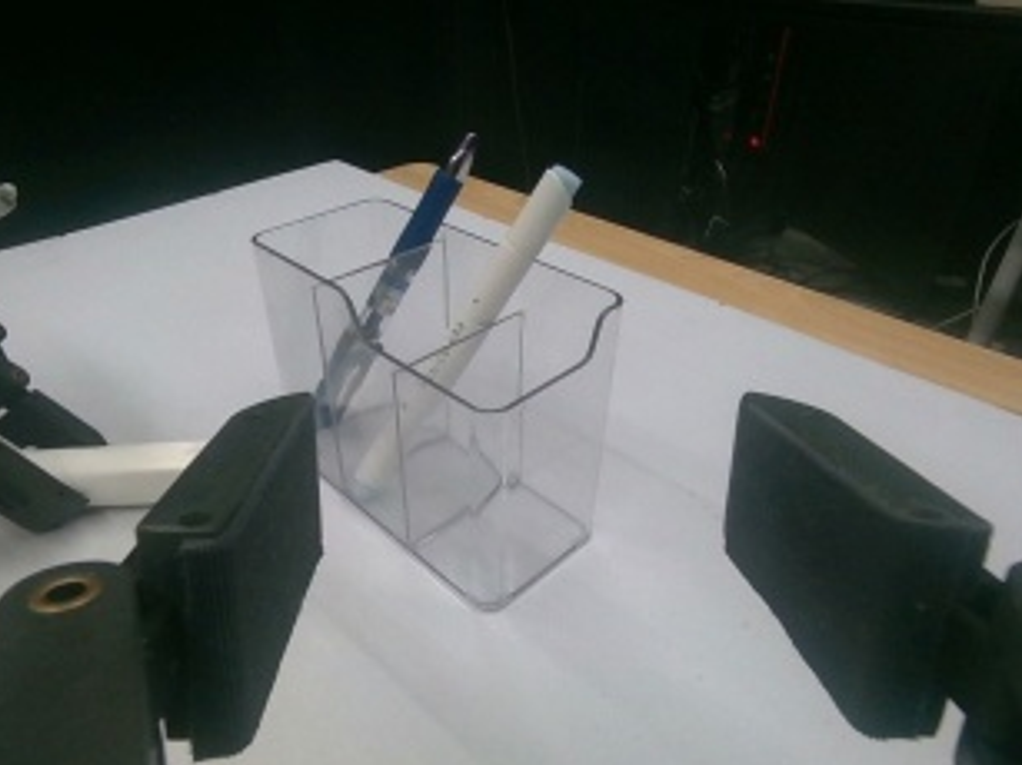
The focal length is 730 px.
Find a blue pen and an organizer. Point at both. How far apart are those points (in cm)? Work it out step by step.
Blue pen: at (354, 354), depth ≈ 24.0 cm
Organizer: at (461, 460), depth ≈ 21.9 cm
Gap across the image ≈ 4.8 cm
Depth gap = 24.0 − 21.9 = 2.1 cm
Distance = √(gap across the image² + depth gap²) = √(4.8² + 2.1²) = 5.2 cm
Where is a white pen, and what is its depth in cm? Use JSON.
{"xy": [550, 204], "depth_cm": 23.0}
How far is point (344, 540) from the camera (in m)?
0.281
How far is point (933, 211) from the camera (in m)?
1.523
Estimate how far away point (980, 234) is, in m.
1.512
